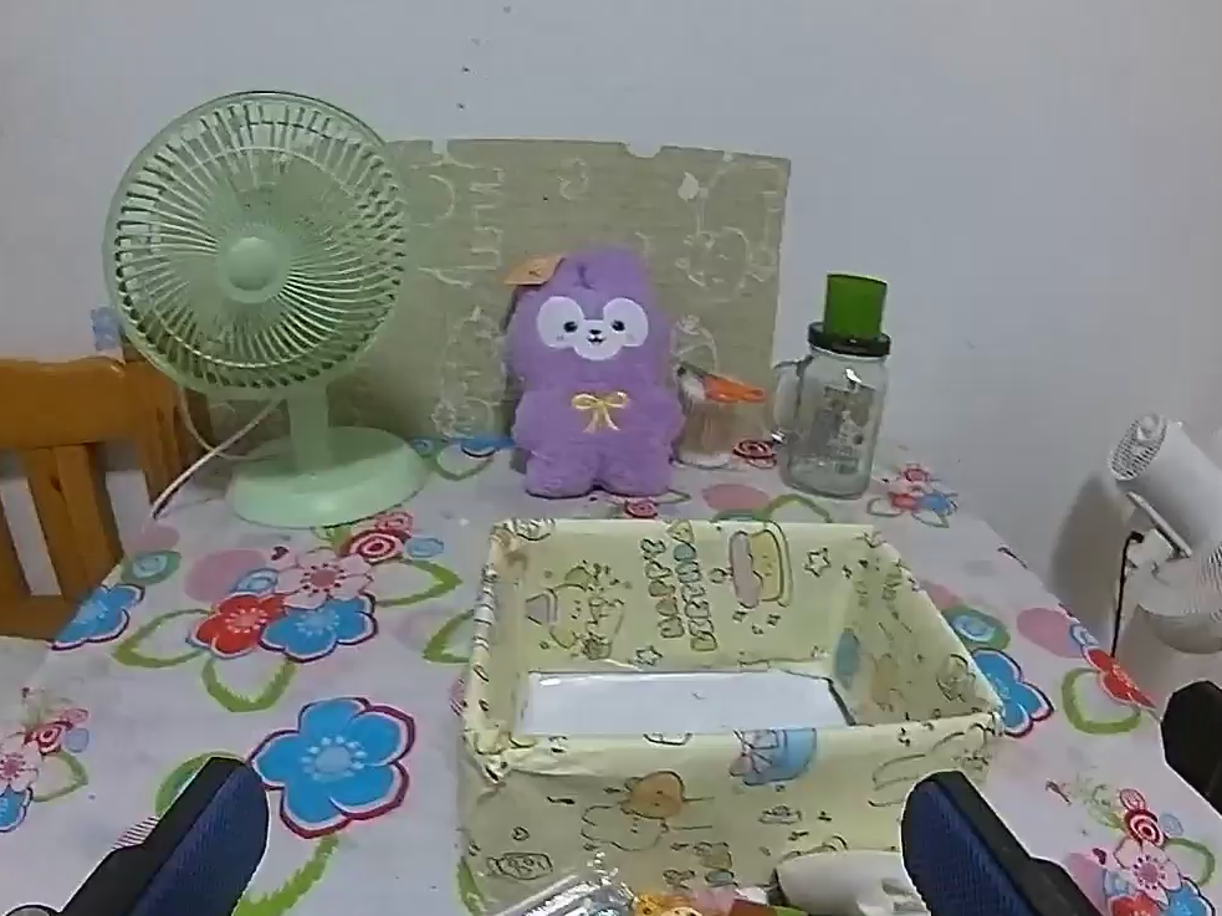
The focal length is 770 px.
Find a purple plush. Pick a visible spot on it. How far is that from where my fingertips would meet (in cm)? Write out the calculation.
Where the fingertips would meet: at (579, 746), depth ≈ 13.1 cm
Purple plush: at (589, 331), depth ≈ 60.0 cm
Ahead = object depth - fingertip depth = 60.0 - 13.1 = 46.9 cm
Right of the fingertips ≈ 0.7 cm
Down from the fingertips ≈ -20.8 cm
Straight-line distance = sqrt(ahead^2 + right^2 + down^2) = sqrt(46.9^2 + 0.7^2 + (-20.8)^2) = 51.3 cm
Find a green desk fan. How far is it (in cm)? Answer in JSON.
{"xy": [259, 225], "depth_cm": 40.9}
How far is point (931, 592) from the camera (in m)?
0.498
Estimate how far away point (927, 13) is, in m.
0.551
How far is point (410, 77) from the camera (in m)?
0.565
